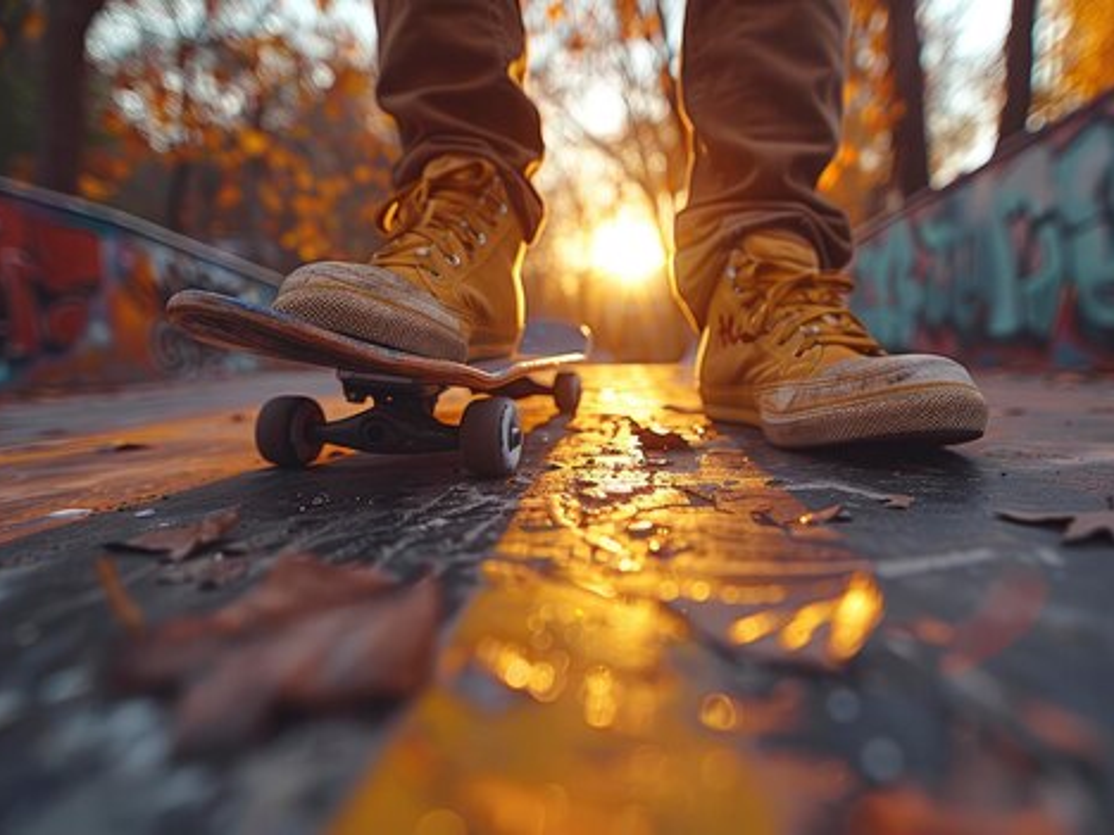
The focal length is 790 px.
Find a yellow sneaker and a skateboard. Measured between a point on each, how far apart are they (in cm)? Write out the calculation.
Yellow sneaker: at (820, 360), depth ≈ 66.2 cm
Skateboard: at (389, 386), depth ≈ 63.3 cm
Difference in the image plane ≈ 35.2 cm
Depth difference = 66.2 − 63.3 = 2.9 cm
Total distance = √(difference in the image plane² + depth difference²) = √(35.2² + 2.9²) = 35.3 cm
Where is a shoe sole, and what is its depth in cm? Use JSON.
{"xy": [370, 315], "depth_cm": 57.0}
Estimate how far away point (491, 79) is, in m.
0.76
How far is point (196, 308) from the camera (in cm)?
53.2
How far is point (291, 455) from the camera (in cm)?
67.3
